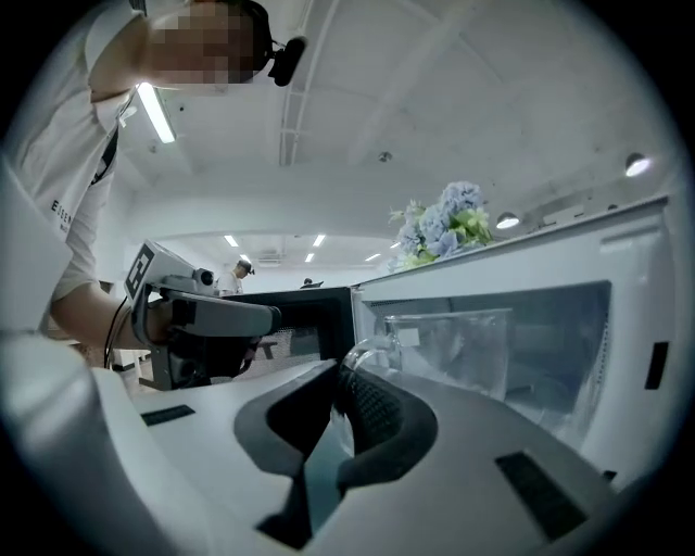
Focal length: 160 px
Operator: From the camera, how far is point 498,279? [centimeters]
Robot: 8 cm.
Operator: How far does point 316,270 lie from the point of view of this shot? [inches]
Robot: 280 in.
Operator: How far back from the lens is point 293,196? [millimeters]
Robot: 2501 mm.
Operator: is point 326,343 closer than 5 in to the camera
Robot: No.
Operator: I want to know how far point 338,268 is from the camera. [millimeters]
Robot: 7209 mm.
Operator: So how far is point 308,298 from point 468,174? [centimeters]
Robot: 435 cm.
